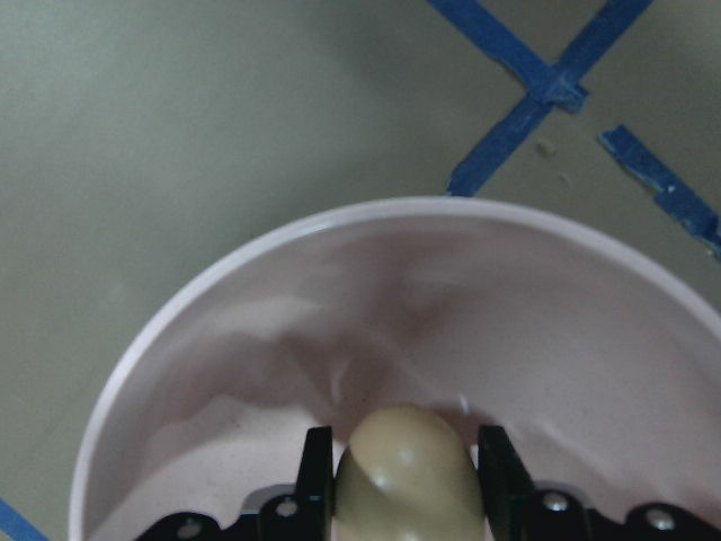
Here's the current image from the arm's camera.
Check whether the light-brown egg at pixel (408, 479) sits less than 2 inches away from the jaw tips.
yes
